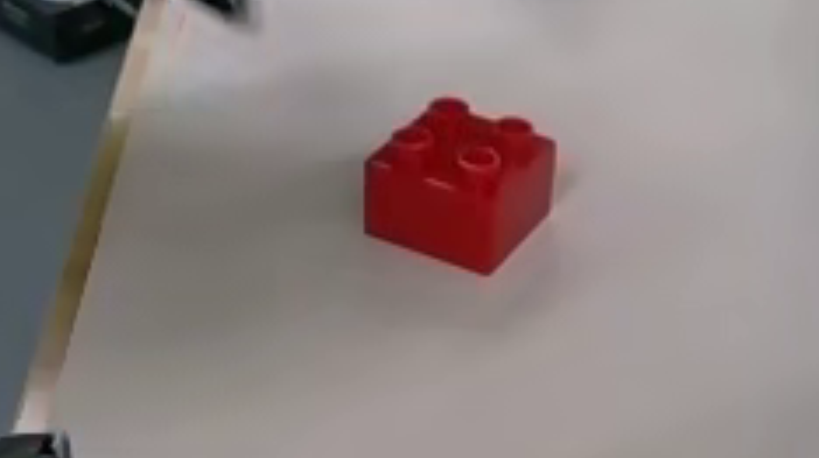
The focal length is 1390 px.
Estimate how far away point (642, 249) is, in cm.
30.8
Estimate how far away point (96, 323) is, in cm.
27.6
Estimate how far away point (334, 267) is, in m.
0.296
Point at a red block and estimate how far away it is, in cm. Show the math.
Location: (460, 183)
Edge pixels: (374, 154), (547, 211)
Size in the image = sqrt((547 - 374)**2 + (211 - 154)**2) = 182 px
Real size ~ 4.1 cm
Distance from the camera = focal length * real size / size in the image = 1390 * 4.1 / 182 = 31.3 cm
